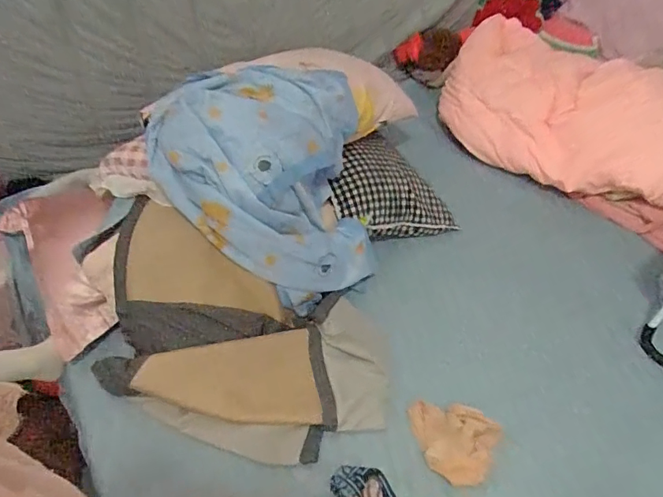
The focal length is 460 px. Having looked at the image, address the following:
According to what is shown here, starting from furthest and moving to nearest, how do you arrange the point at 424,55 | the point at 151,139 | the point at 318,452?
1. the point at 424,55
2. the point at 151,139
3. the point at 318,452

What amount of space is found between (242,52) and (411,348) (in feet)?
4.52

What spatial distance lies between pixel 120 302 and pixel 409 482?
2.193ft

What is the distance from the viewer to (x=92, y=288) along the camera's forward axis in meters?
0.95

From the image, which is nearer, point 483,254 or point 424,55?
point 483,254

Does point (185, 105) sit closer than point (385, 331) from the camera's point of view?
Yes

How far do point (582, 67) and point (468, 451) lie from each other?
4.100ft

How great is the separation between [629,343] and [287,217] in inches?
35.46

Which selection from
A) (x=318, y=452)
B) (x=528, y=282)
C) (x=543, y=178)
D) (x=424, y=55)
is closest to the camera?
(x=318, y=452)

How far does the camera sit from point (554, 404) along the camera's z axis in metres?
1.16

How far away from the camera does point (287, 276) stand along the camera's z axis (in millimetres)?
1016

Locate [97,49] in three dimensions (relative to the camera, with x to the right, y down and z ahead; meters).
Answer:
(-0.607, -0.514, 1.178)

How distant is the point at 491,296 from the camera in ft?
4.25

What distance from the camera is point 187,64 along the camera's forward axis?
57.44 inches

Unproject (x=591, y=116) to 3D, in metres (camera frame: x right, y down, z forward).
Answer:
(0.786, -0.398, 1.423)

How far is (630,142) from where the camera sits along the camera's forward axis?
4.420 ft

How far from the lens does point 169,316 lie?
3.070 feet

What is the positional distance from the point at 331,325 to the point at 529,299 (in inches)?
23.95

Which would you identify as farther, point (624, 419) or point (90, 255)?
point (624, 419)

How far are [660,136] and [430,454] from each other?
109.8cm

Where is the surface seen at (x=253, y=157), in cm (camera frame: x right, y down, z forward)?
(-15.2, -17.6, 88.6)

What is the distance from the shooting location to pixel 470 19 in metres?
1.98

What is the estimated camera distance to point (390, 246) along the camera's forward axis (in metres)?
1.29
